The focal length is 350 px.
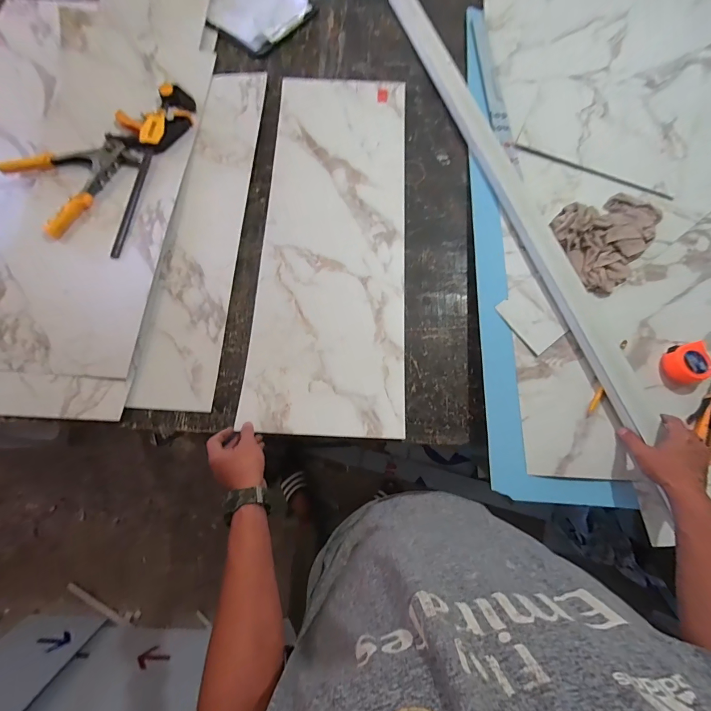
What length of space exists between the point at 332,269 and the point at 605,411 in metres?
0.58

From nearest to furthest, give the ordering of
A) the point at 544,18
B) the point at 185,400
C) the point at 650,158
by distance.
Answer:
the point at 185,400 → the point at 650,158 → the point at 544,18

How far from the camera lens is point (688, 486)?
48.4cm

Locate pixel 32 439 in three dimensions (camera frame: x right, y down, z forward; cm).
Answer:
(-135.0, 35.1, 144.9)

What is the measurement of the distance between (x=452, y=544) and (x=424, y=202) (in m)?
0.69

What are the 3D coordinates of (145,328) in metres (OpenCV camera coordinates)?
(-0.410, -0.053, 0.678)

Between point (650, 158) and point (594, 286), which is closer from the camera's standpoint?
point (594, 286)

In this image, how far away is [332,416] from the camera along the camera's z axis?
62.7cm

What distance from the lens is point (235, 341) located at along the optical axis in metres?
0.68

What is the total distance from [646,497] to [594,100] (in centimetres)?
92.2

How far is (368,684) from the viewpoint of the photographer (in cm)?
23.3

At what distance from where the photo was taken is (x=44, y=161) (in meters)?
0.78

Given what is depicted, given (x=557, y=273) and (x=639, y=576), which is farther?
(x=639, y=576)

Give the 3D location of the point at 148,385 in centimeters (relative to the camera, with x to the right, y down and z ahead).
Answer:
(-38.9, 5.7, 65.3)

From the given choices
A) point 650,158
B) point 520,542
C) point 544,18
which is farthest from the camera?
point 544,18

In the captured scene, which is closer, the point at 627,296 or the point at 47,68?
the point at 627,296

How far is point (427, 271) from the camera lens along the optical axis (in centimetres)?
72.9

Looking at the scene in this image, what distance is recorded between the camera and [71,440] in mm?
1499

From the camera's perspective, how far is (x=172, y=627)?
1259 mm

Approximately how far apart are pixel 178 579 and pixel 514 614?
4.848 feet

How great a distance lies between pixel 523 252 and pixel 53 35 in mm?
1334

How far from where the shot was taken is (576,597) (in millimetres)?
293

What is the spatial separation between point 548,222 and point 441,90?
0.44 metres
